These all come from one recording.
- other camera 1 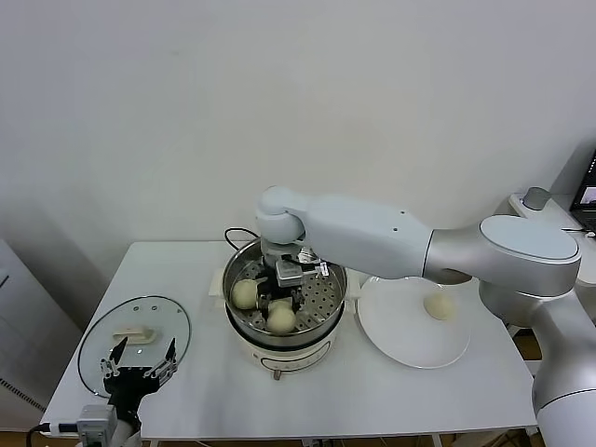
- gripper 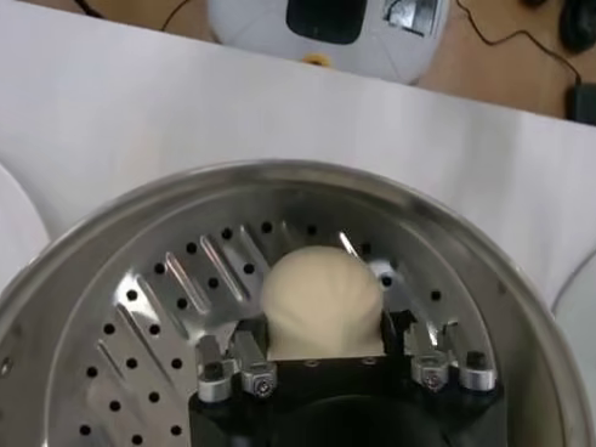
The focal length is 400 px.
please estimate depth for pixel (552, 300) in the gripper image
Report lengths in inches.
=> 16.0 in
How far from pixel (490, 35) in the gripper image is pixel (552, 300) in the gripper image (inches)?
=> 38.6 in
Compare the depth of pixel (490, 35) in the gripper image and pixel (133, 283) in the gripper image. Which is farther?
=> pixel (490, 35) in the gripper image
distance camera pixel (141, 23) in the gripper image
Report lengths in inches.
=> 40.6 in
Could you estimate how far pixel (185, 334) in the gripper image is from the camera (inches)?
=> 9.6 in
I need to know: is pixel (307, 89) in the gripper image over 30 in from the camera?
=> no
